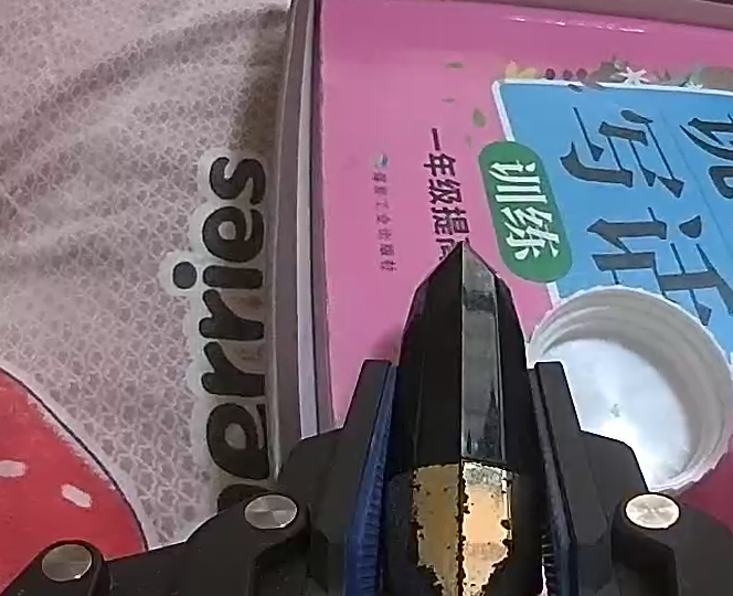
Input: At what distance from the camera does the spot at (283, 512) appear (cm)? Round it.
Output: 8
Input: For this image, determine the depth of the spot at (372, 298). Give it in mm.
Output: 162
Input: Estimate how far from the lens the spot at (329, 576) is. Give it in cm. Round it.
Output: 8
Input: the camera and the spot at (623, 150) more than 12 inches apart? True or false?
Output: false
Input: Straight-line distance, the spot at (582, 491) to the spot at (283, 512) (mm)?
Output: 39
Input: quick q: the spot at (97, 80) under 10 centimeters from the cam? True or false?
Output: false
